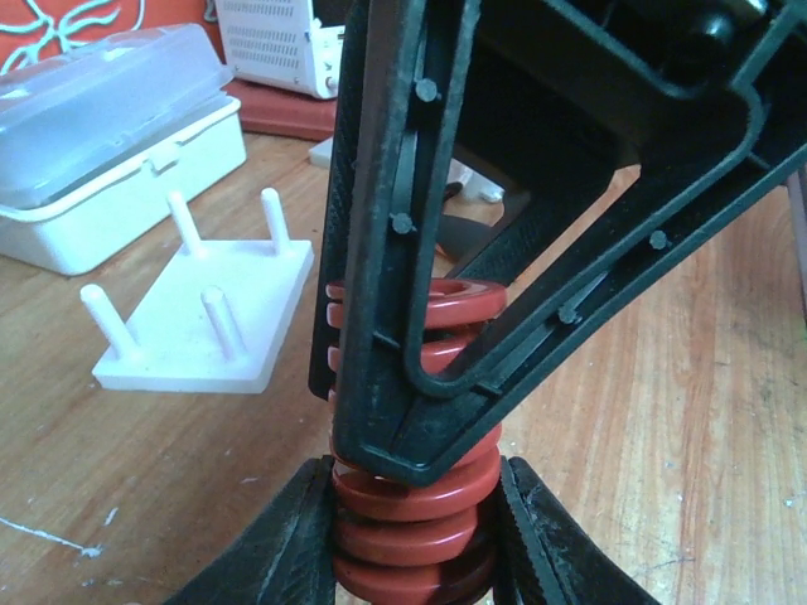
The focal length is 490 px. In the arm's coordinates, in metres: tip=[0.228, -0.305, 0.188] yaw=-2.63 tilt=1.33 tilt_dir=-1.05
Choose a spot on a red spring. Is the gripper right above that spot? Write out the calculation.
Red spring: pixel (410, 536)
Where the gripper would land: (415, 481)
Error right in the picture: about 0.000 m
Error up in the picture: about -0.017 m
Picture right, in the arm's axes = (cos(yaw), sin(yaw)) = (cos(-2.63), sin(-2.63)) = (-0.872, -0.490)
Picture up, in the arm's axes = (-sin(yaw), cos(yaw)) = (0.490, -0.872)
Move = error right * picture right + error up * picture up = 0.000 * (-0.872, -0.490) + (-0.017) * (0.490, -0.872) = (-0.008, 0.015) m
Goal = tip + move = (0.228, -0.305) + (-0.008, 0.015) = (0.220, -0.290) m
Distance to move = sqrt((-0.008)^2 + 0.015^2) = 0.017 m
Lined up (within 0.02 m)? 0.017 < 0.02, so yes
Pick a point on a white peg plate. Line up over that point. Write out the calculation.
White peg plate: pixel (252, 340)
Where the gripper would land: (415, 481)
Error right in the picture: about -0.126 m
Error up in the picture: about 0.201 m
Picture right, in the arm's axes = (cos(yaw), sin(yaw)) = (cos(-2.63), sin(-2.63)) = (-0.872, -0.490)
Picture up, in the arm's axes = (-sin(yaw), cos(yaw)) = (0.490, -0.872)
Move = error right * picture right + error up * picture up = -0.126 * (-0.872, -0.490) + 0.201 * (0.490, -0.872) = (0.208, -0.114) m
Goal = tip + move = (0.228, -0.305) + (0.208, -0.114) = (0.436, -0.419) m
Distance to move = sqrt(0.208^2 + (-0.114)^2) = 0.237 m
Lined up before moving (within 0.02 m)? 0.237 >= 0.02, so no
